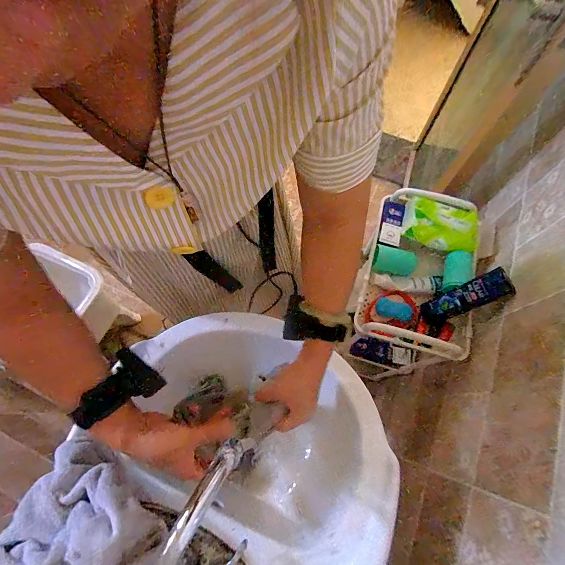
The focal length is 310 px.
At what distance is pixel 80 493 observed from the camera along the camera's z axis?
37.8 centimetres

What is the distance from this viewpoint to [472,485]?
1.608 feet

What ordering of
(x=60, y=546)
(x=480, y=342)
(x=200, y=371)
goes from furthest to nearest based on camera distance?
1. (x=480, y=342)
2. (x=200, y=371)
3. (x=60, y=546)

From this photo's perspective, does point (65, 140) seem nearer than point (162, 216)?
Yes

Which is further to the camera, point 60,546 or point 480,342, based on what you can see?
point 480,342

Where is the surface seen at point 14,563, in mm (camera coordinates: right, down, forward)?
(-291, 305, 340)

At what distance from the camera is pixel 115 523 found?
34.5 cm

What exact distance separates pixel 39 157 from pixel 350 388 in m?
0.51

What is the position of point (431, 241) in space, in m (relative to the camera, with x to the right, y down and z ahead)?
(0.350, -0.096, 0.733)

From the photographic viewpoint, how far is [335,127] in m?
0.27

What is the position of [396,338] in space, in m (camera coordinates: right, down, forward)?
(0.248, 0.122, 0.682)

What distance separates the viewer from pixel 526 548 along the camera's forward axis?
366 mm

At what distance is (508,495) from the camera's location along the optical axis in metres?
0.42

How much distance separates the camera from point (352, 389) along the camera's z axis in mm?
533

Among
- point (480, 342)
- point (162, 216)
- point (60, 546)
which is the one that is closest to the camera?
point (162, 216)

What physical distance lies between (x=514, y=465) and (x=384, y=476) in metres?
0.18

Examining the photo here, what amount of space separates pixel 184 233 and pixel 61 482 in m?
0.35

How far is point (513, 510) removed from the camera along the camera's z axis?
40.4 centimetres

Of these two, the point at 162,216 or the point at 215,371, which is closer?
the point at 162,216

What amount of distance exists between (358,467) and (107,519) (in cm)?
34.1

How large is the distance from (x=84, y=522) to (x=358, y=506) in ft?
1.16

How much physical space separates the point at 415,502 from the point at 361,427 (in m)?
0.24

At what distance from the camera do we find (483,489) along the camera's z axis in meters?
0.47
